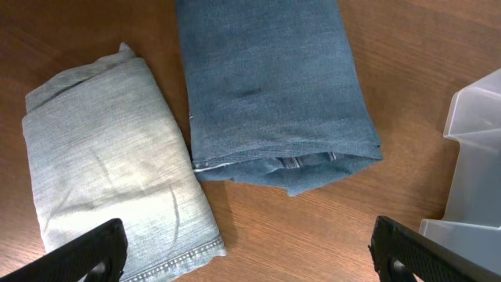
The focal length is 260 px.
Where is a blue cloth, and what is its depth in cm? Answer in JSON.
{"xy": [284, 134], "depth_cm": 24.5}
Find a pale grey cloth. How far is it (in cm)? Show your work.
Pixel: (110, 164)
Edges: (35, 205), (185, 146)
Apparent size = √((185 - 35)² + (205 - 146)²) = 161 px
True size ≈ 16.4 cm
Depth = focal length · true size / apparent size = 260 · 16.4 / 161 = 26.5 cm
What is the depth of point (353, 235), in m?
0.295
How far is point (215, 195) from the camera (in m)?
0.302
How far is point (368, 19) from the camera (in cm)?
33.2
